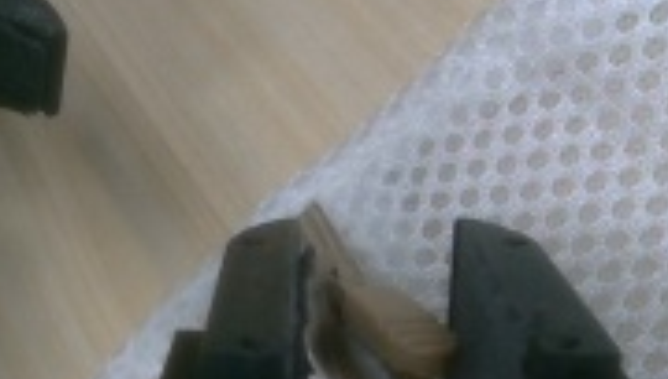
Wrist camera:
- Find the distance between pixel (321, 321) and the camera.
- The depth is 9.9 cm.
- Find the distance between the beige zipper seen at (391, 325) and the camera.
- The depth is 9.3 cm.
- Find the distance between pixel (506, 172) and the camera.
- The depth is 11.7 cm.
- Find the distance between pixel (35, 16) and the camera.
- The depth is 12.1 cm.
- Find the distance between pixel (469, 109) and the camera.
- The depth is 12.2 cm.
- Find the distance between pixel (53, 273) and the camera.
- The depth is 15.4 cm.
